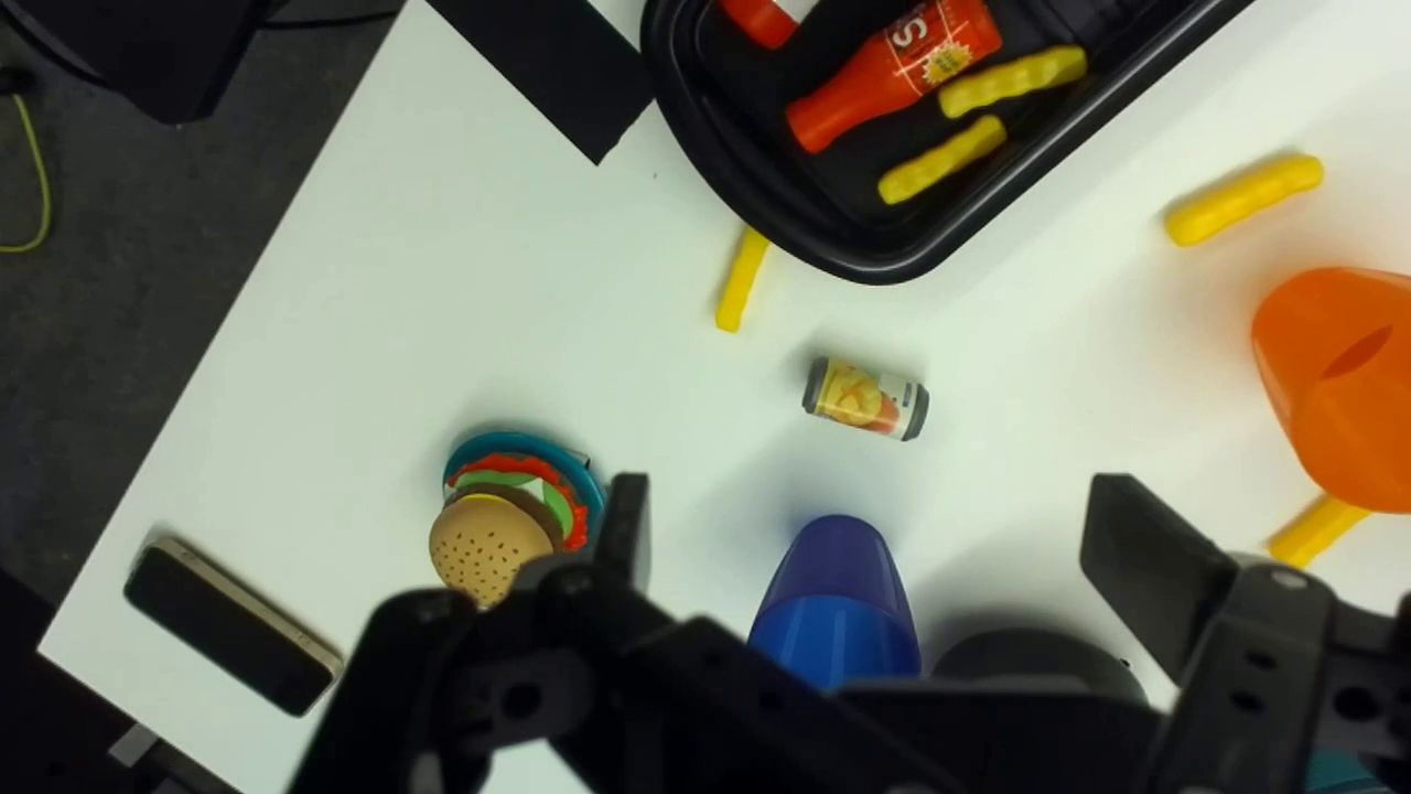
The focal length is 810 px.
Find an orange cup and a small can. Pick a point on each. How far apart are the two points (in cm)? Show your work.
Orange cup: at (1329, 332), depth ~ 28.6 cm
Small can: at (874, 400), depth ~ 36.3 cm
Offset across the image ~ 14.6 cm
Depth offset = 36.3 - 28.6 = 7.7 cm
Straight-line distance = sqrt(offset across the image**2 + depth offset**2) = sqrt(14.6**2 + 7.7**2) = 16.5 cm
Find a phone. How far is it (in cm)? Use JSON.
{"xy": [179, 591], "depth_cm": 52.7}
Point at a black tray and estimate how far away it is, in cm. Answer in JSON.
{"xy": [800, 196], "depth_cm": 33.1}
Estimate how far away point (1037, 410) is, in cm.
37.5
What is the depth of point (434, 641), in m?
0.102
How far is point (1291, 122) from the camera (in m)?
0.303
